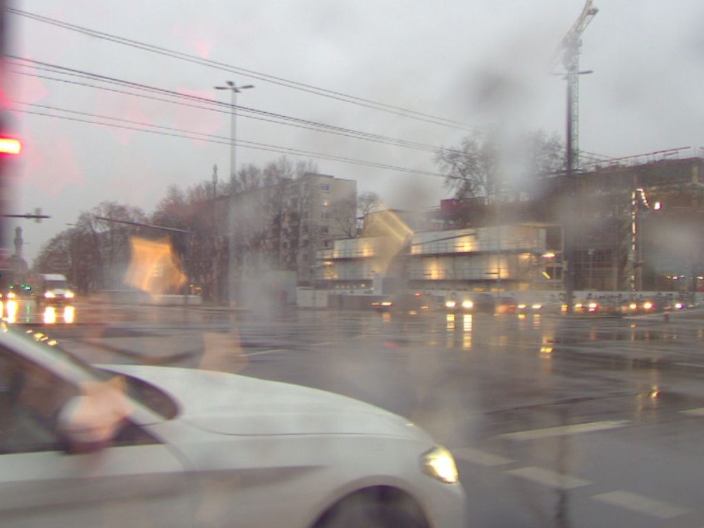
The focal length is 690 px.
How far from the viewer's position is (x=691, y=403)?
8.78m

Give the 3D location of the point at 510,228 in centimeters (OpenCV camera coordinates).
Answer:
(1599, -347, 7339)

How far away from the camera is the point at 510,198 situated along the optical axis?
81965 millimetres

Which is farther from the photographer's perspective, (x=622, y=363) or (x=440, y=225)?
(x=440, y=225)

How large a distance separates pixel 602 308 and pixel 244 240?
912 inches

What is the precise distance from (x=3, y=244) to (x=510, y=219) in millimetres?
67656

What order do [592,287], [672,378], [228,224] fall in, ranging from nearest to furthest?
[672,378] < [228,224] < [592,287]

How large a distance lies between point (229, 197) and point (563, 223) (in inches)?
828

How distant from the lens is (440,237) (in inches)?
3134

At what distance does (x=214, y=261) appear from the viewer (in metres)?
43.2

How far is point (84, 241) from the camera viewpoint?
16.3 meters

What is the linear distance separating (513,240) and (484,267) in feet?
13.0

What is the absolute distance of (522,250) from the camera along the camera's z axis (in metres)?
74.7

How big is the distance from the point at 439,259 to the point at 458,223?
4.70 m

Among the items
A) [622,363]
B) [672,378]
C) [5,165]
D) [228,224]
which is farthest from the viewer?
[228,224]

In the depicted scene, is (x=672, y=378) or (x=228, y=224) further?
(x=228, y=224)

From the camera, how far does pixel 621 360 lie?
135 ft

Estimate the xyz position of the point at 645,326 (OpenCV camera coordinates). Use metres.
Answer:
(14.00, 2.92, 35.12)

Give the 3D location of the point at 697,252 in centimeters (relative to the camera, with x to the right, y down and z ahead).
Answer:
(2380, -78, 5126)

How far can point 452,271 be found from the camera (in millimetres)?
78057

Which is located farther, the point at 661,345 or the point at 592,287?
the point at 592,287

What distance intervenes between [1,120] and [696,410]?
9.79 metres

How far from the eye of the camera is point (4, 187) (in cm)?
949
